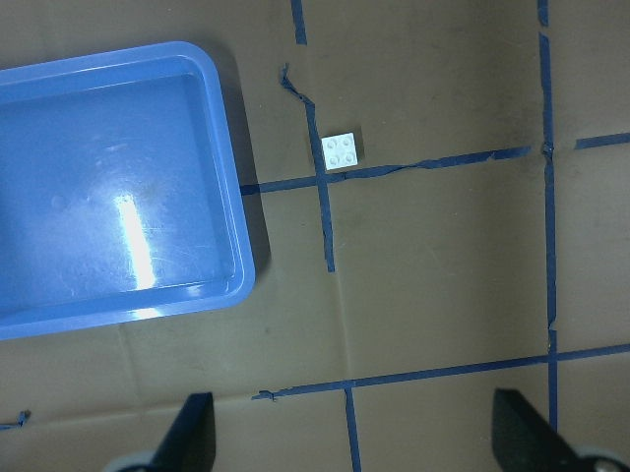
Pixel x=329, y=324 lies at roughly 20.3 inches from the camera.
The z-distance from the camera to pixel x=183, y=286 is 19.8 inches.
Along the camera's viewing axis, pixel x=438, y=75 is 18.0 inches out.
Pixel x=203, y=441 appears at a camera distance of 5.2 inches.
